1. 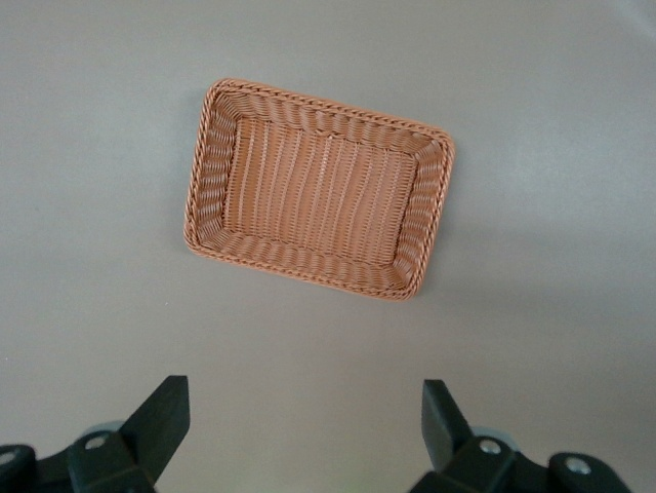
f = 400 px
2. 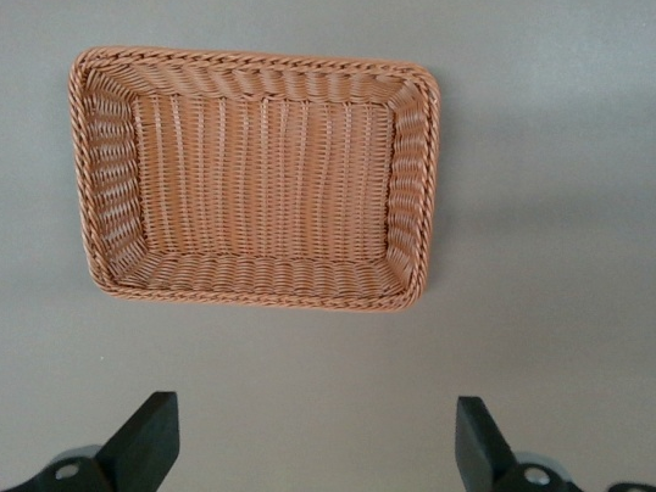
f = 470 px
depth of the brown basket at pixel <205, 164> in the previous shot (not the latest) 22 inches
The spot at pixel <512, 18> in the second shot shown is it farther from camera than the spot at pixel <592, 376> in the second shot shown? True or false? false
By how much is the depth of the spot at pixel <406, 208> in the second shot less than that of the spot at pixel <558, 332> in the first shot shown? 6 inches
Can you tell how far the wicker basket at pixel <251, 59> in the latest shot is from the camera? 17 inches
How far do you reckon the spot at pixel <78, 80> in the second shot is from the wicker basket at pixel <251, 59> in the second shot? 6 inches
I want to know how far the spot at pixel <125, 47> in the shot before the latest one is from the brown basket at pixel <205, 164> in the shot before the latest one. 9 inches
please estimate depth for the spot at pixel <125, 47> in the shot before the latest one 23 inches
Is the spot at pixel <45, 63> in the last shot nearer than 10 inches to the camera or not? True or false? false
